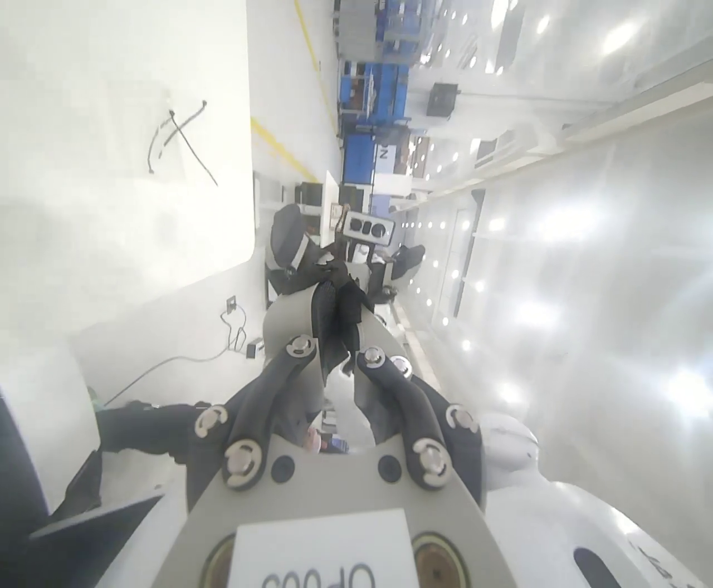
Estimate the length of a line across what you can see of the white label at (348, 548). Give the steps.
Actual size ≈ 3.2 cm
Opposite edges: (234, 548), (411, 548)
Size in pixels = 411 - 234 = 177 px
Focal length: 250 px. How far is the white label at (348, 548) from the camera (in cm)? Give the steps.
Depth = focal length × actual size / size in pixels = 250 × 3.2 / 177 = 4.5 cm
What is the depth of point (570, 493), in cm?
31.1
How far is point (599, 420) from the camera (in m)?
3.289
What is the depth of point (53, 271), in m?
0.219
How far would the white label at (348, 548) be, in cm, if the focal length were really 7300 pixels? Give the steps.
Depth = focal length × actual size / size in pixels = 7300 × 3.2 / 177 = 132.0 cm
